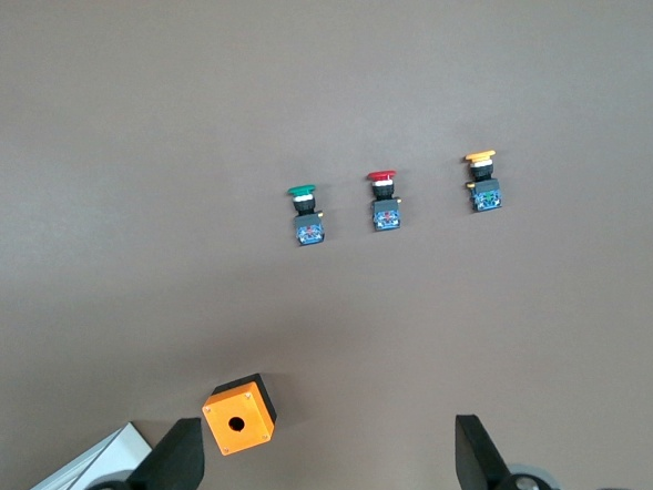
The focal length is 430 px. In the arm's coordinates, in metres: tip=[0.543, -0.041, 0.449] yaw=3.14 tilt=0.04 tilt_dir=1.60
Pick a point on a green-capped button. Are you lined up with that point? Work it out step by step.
Green-capped button: at (305, 212)
Spot straight below the gripper: (346, 260)
Gap right in the image: about -0.053 m
Gap up in the image: about 0.070 m
Image right, in the arm's axes = (cos(yaw), sin(yaw)) = (cos(3.14), sin(3.14)) = (-1.000, 0.002)
Image up, in the arm's axes = (-sin(yaw), cos(yaw)) = (-0.002, -1.000)
Move = gap right * image right + gap up * image up = -0.053 * (-1.000, 0.002) + 0.070 * (-0.002, -1.000) = (0.053, -0.070) m
New position = tip + move = (0.543, -0.041) + (0.053, -0.070) = (0.596, -0.111) m
Length of the move = sqrt(0.053^2 + (-0.070)^2) = 0.088 m
Lined up (within 0.02 m)? 0.088 >= 0.02, so no
